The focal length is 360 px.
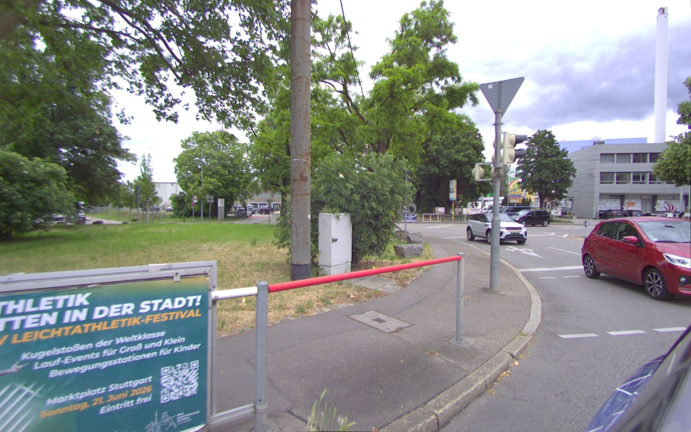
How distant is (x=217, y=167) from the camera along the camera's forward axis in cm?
5204

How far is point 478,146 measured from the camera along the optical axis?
4679 centimetres

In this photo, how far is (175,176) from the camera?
185 feet

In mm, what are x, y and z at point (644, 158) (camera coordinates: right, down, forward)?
(51392, -8721, 60440)

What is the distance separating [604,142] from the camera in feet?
201

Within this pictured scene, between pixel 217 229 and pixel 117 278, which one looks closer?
pixel 117 278

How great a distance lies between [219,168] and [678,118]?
5063cm

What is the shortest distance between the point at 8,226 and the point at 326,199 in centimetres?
1551

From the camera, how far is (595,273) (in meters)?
8.72

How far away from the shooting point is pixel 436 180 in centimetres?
4908

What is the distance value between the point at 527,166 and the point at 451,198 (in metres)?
10.5

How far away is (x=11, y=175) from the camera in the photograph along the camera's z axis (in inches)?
615

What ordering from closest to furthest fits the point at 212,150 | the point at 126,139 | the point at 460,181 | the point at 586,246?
the point at 586,246, the point at 126,139, the point at 460,181, the point at 212,150

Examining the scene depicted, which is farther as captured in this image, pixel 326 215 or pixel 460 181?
pixel 460 181

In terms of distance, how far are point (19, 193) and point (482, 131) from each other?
46846mm

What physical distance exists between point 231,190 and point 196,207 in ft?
20.0

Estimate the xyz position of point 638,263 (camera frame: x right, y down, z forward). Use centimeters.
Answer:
(589, 98, 707)

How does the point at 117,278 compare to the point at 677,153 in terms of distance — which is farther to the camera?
the point at 677,153

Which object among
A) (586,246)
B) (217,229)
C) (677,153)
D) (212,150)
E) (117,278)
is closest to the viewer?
(117,278)

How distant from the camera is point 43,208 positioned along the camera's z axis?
1603 centimetres

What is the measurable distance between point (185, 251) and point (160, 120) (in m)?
3.88

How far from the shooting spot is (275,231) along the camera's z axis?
27.3 ft

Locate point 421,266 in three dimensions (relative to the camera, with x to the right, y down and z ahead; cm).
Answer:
(200, 130, 884)
